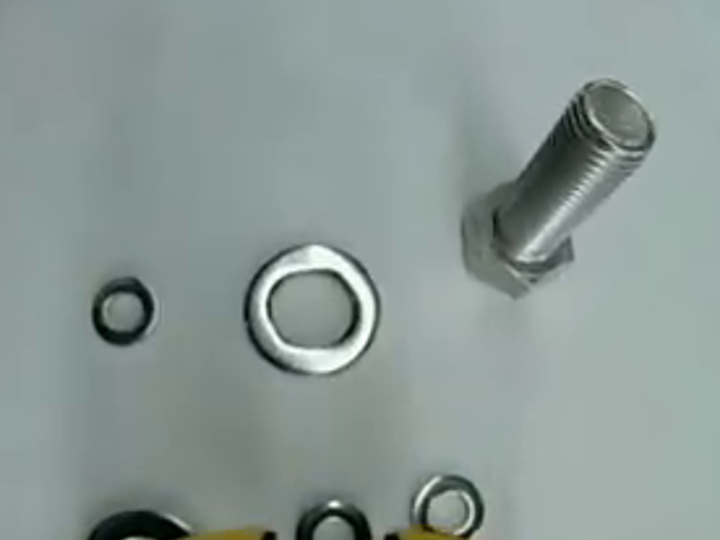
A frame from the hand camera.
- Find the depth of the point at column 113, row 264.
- Approximately 143 mm
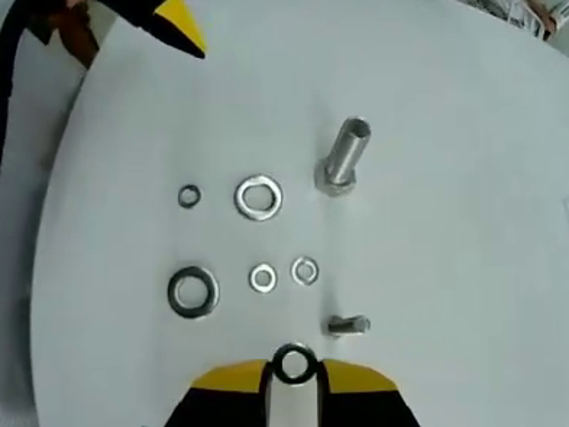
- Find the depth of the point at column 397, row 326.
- Approximately 200 mm
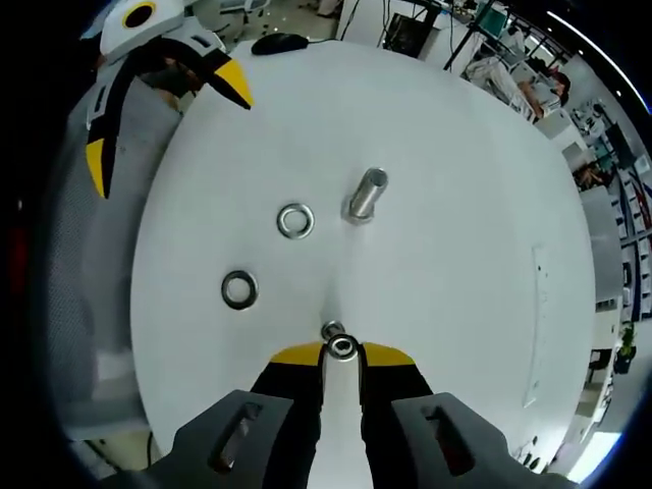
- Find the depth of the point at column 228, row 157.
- Approximately 208 mm
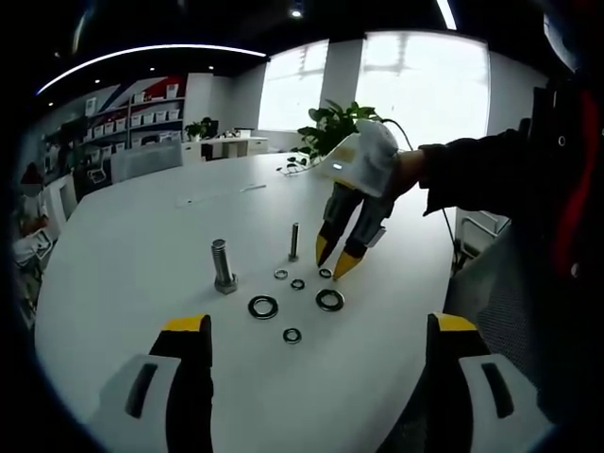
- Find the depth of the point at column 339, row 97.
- Approximately 2403 mm
